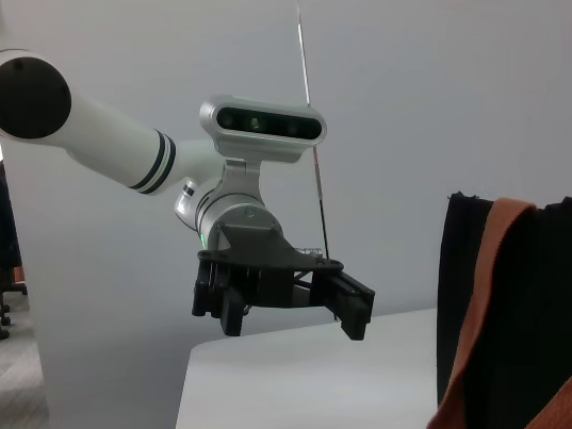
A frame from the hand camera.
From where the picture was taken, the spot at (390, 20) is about 83.2 cm away.
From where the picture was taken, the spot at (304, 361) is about 72.1 cm away.
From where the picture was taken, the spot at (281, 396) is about 62.7 cm away.
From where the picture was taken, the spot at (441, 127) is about 85.5 cm away.
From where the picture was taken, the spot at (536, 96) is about 85.4 cm away.
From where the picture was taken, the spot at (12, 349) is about 309.8 cm away.
